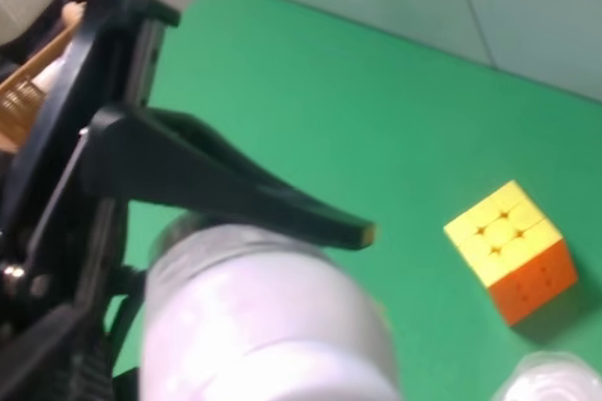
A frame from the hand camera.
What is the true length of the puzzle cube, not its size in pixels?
7.3 cm
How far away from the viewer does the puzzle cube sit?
45.0 cm
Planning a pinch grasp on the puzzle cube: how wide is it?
5.1 cm
